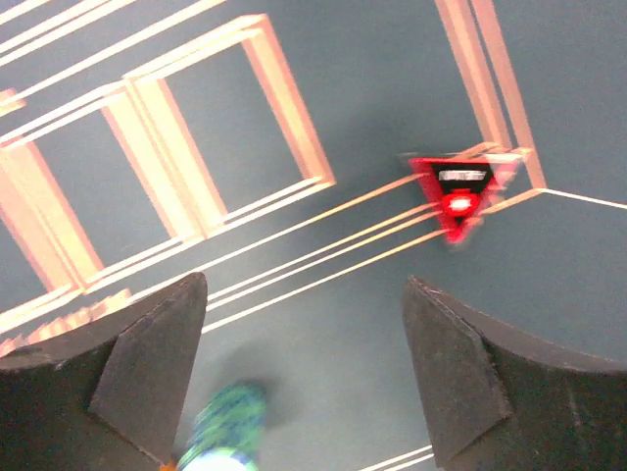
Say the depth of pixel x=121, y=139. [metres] 0.23 meters or so.
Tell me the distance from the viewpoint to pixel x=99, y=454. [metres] It's about 0.08 meters away.
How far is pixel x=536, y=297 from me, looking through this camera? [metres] 0.26 meters from the camera.
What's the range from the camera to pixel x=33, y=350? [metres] That's 0.07 meters.
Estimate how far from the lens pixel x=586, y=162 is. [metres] Roughly 0.24 meters.
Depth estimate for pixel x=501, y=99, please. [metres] Close to 0.23 meters.
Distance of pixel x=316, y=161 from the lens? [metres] I'd estimate 0.24 meters.
